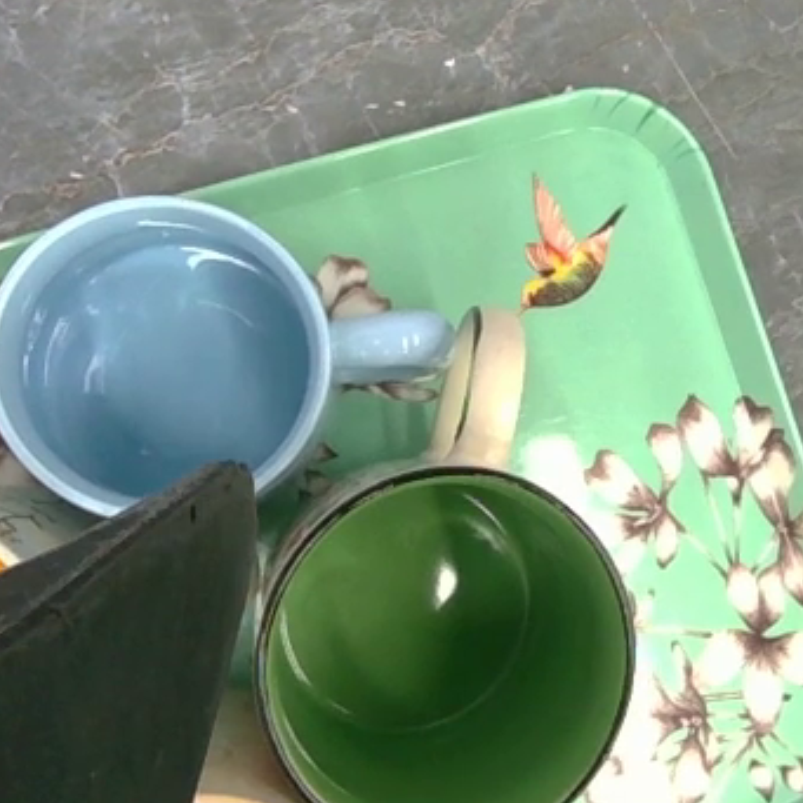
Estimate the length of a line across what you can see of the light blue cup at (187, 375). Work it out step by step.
Physical size ≈ 9.4 cm
Endpoints: (1, 282), (317, 440)
Size in pixels = √((317 − 1)² + (440 − 282)²) = 353 px
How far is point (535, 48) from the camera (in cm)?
40.9
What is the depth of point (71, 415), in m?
0.333
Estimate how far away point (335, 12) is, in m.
0.389
